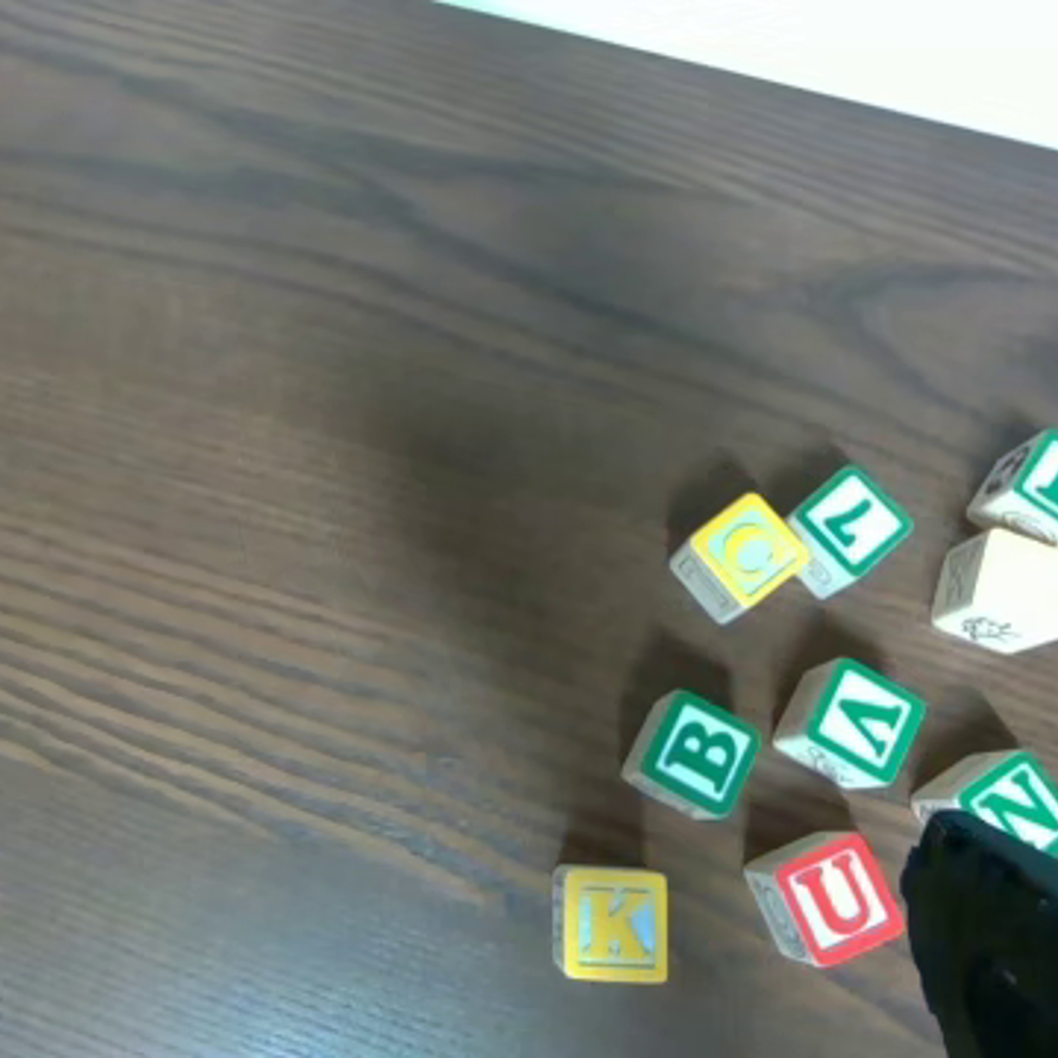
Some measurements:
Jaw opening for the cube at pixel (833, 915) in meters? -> 0.038 metres.
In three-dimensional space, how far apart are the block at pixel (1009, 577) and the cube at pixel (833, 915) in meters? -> 0.124 metres.
